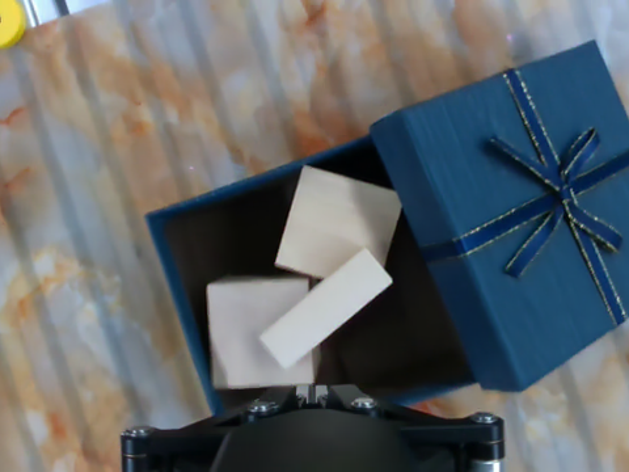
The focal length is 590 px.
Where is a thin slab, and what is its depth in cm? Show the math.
Position in the image: (328, 308)
Endpoints: (270, 354), (378, 265)
Span in the image = √((378 - 270)² + (354 - 265)²) = 140 px
Physical span ≈ 7.6 cm
Depth = focal length · physical span / span in the image = 590 · 7.6 / 140 = 32.0 cm
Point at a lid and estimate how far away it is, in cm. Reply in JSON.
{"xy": [548, 209], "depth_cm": 31.5}
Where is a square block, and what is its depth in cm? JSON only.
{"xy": [338, 219], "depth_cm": 33.4}
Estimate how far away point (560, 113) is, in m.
0.329
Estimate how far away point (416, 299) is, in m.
0.391
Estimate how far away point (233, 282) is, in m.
0.340
